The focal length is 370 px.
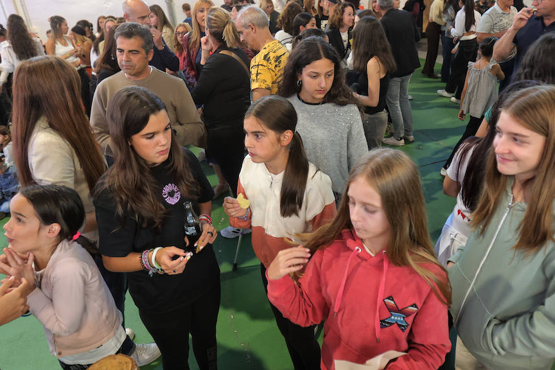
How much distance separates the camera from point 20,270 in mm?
1525

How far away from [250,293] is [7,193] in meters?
3.09

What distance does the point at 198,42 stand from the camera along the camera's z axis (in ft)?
15.2

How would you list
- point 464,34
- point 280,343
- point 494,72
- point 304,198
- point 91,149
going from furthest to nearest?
point 464,34 → point 494,72 → point 280,343 → point 91,149 → point 304,198

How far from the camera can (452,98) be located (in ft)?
20.7

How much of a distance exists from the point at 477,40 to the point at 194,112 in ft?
14.4

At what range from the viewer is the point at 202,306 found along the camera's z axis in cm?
192

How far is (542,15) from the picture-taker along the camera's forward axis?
9.55 ft

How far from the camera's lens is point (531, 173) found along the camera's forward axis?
4.00 ft

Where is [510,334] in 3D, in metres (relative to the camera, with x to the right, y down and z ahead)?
(0.80, 0.51, 1.26)

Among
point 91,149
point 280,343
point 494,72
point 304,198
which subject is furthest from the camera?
point 494,72

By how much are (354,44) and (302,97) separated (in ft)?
6.03

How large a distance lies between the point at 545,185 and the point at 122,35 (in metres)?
2.52

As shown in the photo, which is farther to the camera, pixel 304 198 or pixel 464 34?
pixel 464 34

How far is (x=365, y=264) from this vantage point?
1315mm

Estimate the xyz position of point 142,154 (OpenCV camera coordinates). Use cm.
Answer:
(-56, -14, 164)

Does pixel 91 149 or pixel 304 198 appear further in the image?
pixel 91 149

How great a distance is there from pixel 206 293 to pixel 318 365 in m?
0.73

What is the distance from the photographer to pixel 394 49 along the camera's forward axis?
4.47 m

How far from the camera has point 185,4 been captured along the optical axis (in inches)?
311

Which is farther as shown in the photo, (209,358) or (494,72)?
(494,72)

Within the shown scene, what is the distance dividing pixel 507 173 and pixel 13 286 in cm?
182

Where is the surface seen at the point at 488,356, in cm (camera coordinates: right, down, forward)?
(80, 65, 140)
